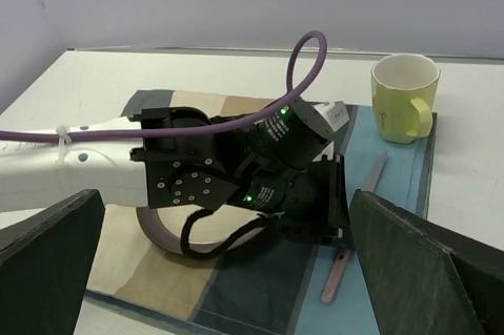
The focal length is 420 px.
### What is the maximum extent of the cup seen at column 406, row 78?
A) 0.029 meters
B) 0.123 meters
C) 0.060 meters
B

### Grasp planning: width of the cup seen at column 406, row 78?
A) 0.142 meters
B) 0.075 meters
B

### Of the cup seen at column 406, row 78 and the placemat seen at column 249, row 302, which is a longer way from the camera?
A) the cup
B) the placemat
A

